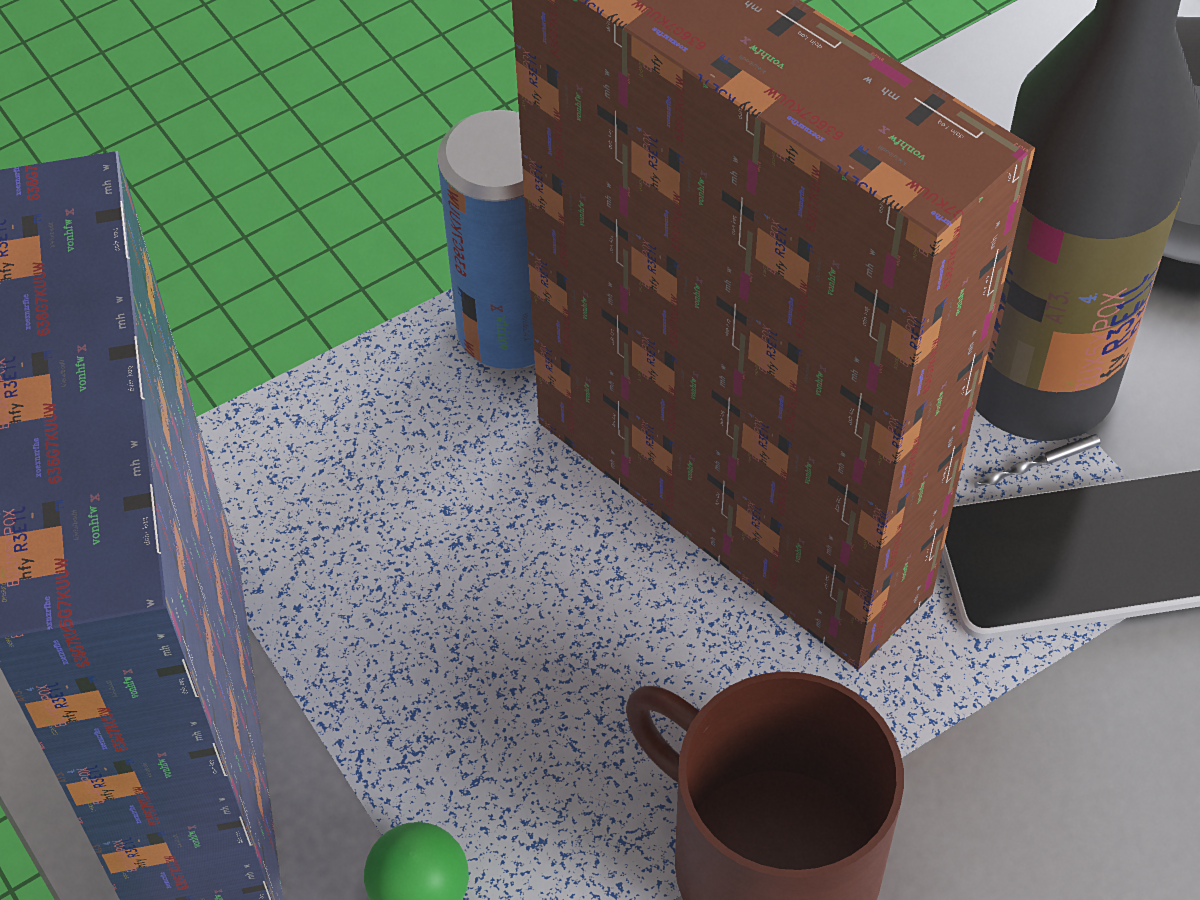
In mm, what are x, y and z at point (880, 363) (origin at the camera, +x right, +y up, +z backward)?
(101, 31, -778)

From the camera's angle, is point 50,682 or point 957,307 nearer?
point 50,682

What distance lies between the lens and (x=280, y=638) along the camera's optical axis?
38.08 inches

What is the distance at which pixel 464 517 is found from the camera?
3.287ft

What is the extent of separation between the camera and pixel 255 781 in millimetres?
863

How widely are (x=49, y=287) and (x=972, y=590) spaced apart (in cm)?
44.5

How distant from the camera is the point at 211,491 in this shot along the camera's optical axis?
90.1cm

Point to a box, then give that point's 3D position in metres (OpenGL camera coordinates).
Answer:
[764, 287], at (0.061, 0.061, -0.802)

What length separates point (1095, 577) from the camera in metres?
0.970

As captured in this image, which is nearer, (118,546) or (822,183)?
(118,546)

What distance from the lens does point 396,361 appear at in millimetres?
1053

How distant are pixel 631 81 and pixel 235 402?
0.341 m

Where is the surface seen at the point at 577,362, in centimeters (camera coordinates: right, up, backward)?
(-1.0, 3.9, -95.7)

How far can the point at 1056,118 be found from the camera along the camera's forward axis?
2.843 ft

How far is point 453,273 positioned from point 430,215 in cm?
91.2

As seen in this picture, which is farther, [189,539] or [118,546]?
[189,539]

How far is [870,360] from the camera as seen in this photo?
2.565ft

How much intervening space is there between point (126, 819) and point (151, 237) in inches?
47.16
